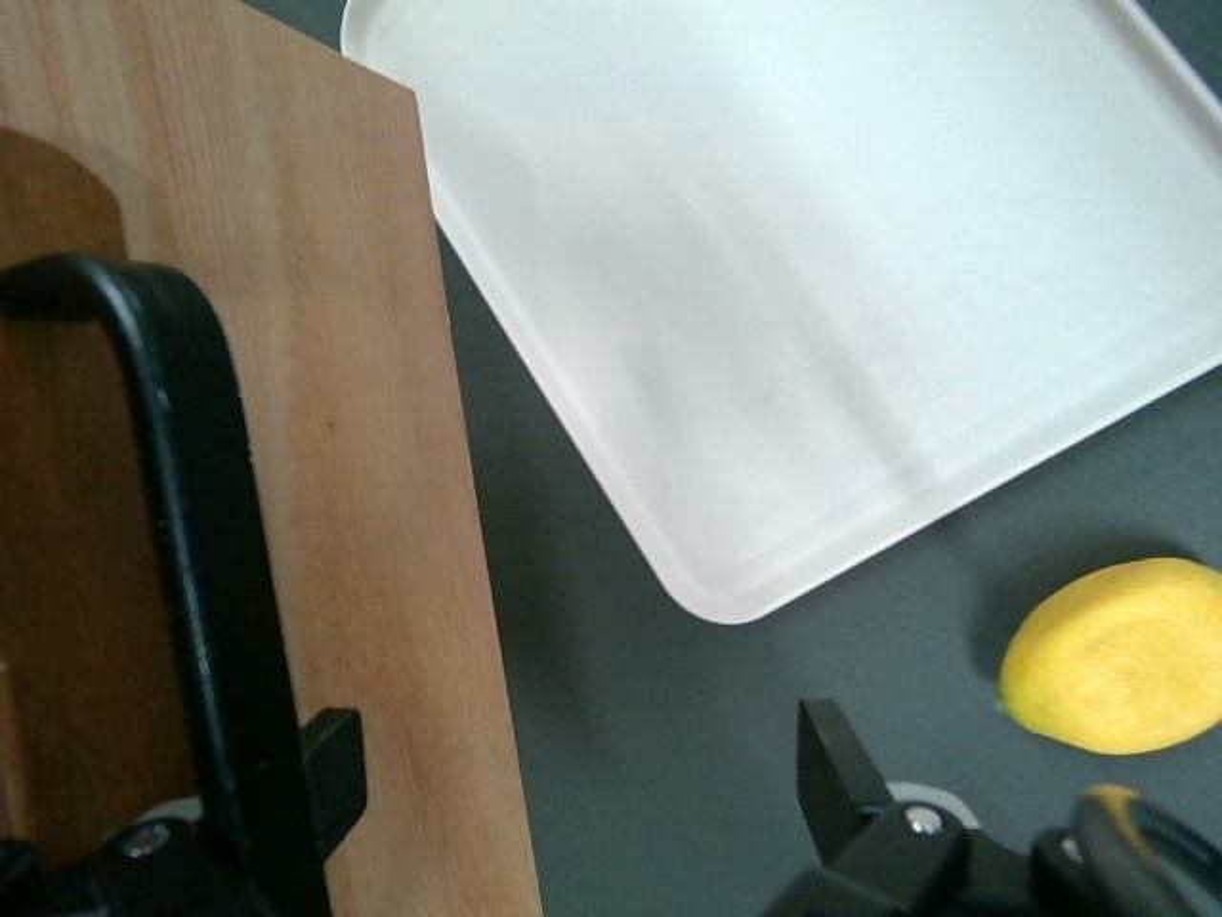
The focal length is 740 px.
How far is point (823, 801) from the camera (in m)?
0.120
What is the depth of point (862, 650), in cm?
32.3
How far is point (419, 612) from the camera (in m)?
0.185
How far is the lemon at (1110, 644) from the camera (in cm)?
25.3
